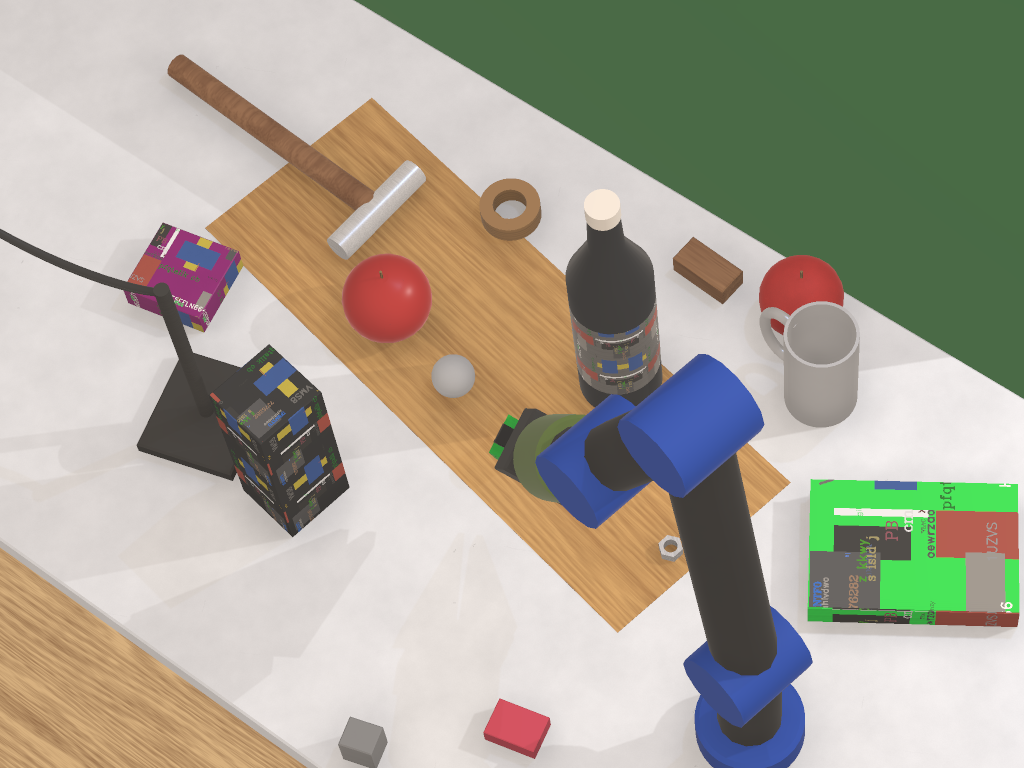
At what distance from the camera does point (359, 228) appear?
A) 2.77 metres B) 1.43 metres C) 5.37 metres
A
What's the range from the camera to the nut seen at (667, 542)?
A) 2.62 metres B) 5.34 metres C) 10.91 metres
A
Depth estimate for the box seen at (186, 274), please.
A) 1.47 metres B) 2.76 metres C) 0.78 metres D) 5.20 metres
B
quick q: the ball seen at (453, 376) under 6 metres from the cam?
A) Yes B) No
A
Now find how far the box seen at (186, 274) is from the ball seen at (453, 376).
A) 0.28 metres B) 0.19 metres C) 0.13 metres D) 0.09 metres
A
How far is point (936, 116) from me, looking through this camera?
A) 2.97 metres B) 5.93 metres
A
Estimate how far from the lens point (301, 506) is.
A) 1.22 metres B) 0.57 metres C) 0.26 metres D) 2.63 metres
D
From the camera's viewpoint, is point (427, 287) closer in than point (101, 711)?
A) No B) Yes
B
